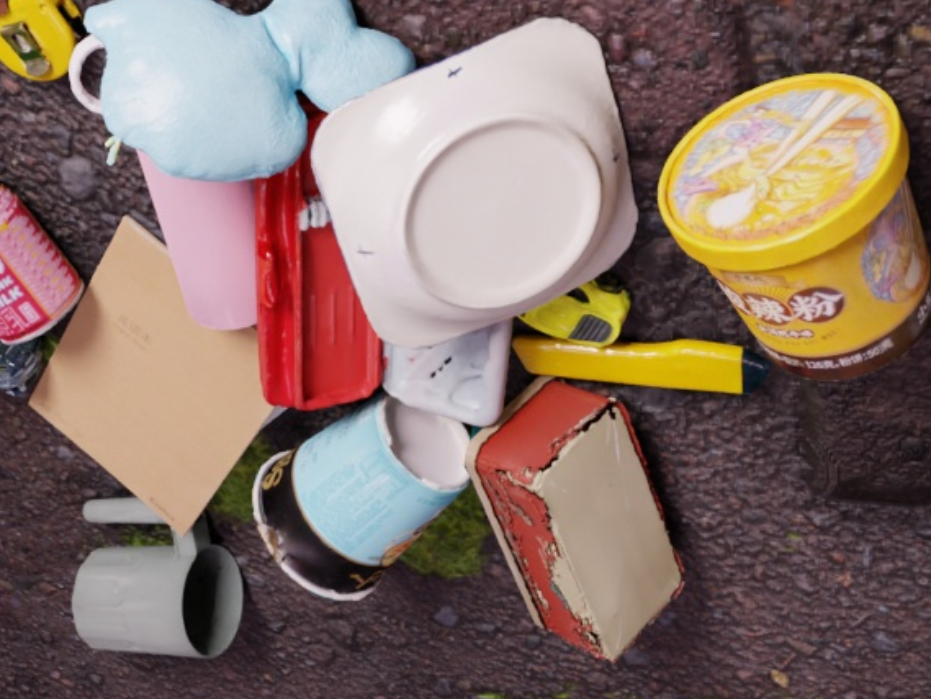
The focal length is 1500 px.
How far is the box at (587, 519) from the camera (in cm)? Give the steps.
Edges: (524, 390), (633, 642)
Physical span ~ 16.8 cm
Span in the image = sqrt((633 - 524)**2 + (642 - 390)**2) = 275 px
Distance from the camera = focal length * physical span / span in the image = 1500 * 16.8 / 275 = 91.6 cm
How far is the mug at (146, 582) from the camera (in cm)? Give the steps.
Edges: (73, 585), (244, 585)
Physical span ~ 12.9 cm
Span in the image = 244 - 73 = 171 px
Distance from the camera = focal length * physical span / span in the image = 1500 * 12.9 / 171 = 113.2 cm
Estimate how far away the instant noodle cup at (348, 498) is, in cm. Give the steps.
Edges: (448, 418), (297, 583)
Physical span ~ 14.5 cm
Span in the image = sqrt((448 - 297)**2 + (583 - 418)**2) = 224 px
Distance from the camera = focal length * physical span / span in the image = 1500 * 14.5 / 224 = 97.1 cm
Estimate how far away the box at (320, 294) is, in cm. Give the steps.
Edges: (305, 150), (305, 410)
Physical span ~ 14.9 cm
Span in the image = 410 - 150 = 260 px
Distance from the camera = focal length * physical span / span in the image = 1500 * 14.9 / 260 = 86.0 cm
